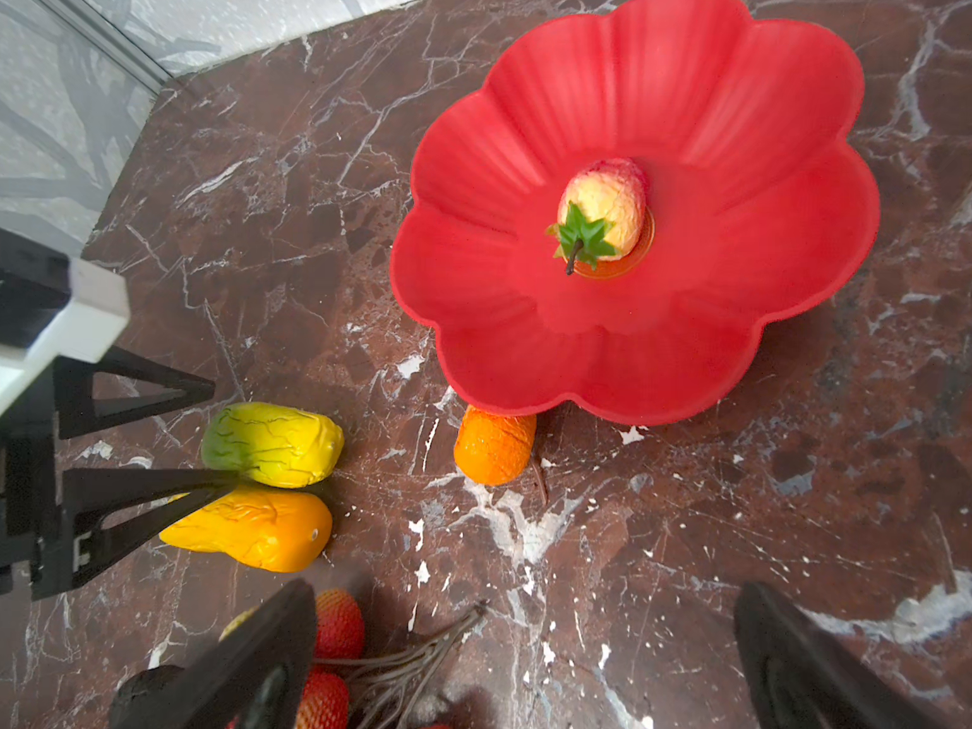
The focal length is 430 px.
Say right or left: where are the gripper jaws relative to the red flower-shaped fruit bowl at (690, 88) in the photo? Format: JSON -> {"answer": "left"}
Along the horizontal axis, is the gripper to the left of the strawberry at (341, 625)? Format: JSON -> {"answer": false}
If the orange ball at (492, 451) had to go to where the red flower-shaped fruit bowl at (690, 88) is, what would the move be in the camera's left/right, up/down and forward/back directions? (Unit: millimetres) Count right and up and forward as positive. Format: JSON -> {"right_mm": 118, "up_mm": 197, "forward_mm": 48}
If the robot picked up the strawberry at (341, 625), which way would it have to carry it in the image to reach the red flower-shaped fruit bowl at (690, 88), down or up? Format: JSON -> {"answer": "up"}
